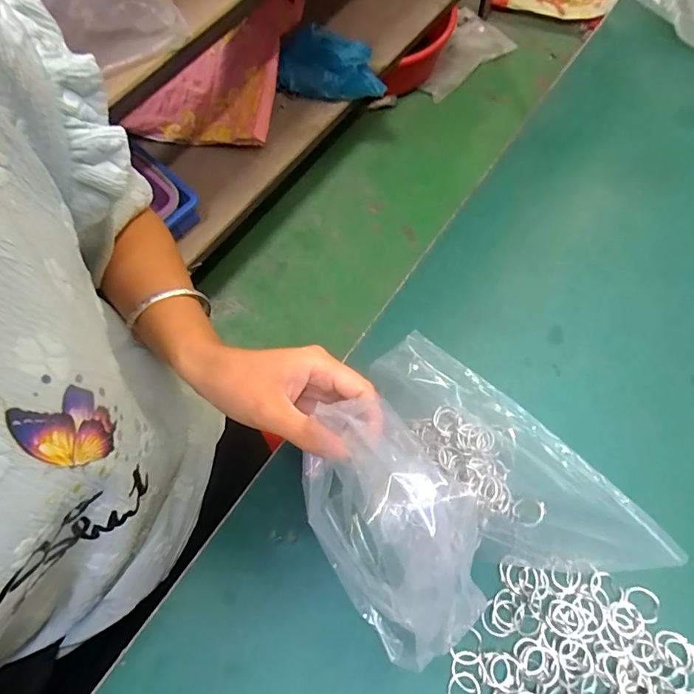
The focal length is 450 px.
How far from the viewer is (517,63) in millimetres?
1397

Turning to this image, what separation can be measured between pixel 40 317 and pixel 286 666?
261 millimetres

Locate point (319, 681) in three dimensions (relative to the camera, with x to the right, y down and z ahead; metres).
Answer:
(-0.018, 0.217, 0.290)

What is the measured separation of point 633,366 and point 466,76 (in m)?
1.344

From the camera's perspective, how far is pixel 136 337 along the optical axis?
0.353 metres

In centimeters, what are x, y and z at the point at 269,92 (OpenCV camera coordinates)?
(-18.8, -61.5, 108.3)

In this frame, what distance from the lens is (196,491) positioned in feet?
1.391

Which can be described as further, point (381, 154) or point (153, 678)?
point (381, 154)

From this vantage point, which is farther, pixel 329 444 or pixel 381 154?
pixel 381 154

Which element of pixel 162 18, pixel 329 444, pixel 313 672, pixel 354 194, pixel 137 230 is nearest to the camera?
pixel 329 444

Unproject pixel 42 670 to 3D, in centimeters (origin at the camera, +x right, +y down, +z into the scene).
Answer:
(-27.5, 29.2, 40.5)

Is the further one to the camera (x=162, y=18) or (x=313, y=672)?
(x=162, y=18)

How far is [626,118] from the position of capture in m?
0.454

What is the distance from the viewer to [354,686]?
28.7cm

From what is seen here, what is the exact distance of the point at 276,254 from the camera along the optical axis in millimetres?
1240

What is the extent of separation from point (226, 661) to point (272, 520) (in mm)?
92

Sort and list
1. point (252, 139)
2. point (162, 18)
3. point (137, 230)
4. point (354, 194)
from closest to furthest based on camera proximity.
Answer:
1. point (137, 230)
2. point (162, 18)
3. point (252, 139)
4. point (354, 194)

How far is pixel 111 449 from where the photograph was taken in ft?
0.771

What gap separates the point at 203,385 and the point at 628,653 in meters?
0.323

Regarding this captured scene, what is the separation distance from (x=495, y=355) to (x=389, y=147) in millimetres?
1103

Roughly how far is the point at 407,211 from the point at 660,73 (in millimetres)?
814

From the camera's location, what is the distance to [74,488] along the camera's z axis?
0.218 metres

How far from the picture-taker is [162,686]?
0.975 feet
